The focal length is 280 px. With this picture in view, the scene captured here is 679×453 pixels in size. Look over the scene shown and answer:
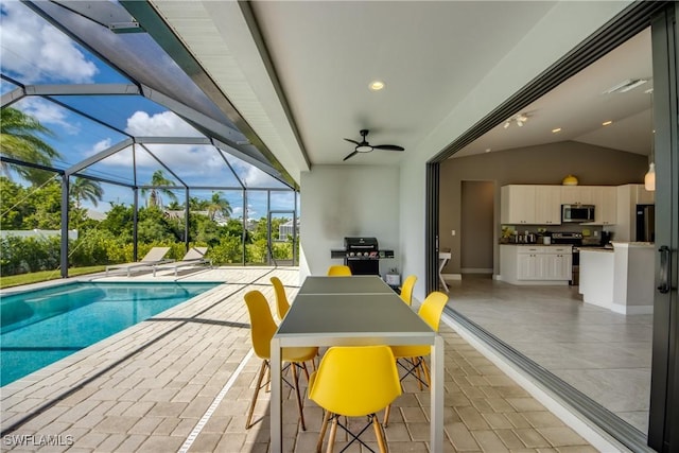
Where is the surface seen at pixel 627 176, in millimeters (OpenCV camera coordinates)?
(6968, -1206, 6750)

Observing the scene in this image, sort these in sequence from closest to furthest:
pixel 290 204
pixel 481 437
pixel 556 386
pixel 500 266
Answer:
pixel 481 437 → pixel 556 386 → pixel 500 266 → pixel 290 204

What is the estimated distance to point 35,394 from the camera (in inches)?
85.7

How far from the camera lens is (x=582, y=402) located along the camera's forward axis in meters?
1.87

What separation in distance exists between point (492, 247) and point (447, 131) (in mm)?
5200

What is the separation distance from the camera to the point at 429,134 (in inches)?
170

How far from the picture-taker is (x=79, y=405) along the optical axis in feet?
6.68

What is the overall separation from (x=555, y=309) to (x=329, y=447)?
4519mm

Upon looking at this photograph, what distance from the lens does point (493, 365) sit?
104 inches

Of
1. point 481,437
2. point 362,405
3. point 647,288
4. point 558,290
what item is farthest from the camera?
point 558,290

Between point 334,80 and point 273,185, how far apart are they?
7020 mm

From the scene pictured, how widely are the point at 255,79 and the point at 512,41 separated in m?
2.14

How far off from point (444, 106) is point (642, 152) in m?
6.69

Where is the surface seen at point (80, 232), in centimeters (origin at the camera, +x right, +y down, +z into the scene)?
(-682, 17, 734)

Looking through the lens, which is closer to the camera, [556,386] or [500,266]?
[556,386]

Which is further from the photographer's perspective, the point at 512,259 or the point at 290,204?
the point at 290,204

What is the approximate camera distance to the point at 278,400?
1.45 m

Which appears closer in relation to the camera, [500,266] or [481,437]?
[481,437]

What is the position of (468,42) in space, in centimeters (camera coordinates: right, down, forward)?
(102, -145, 221)

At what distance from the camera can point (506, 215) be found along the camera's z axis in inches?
261

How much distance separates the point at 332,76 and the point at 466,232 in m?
6.39

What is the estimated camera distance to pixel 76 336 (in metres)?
3.71

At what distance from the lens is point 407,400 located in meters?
2.11
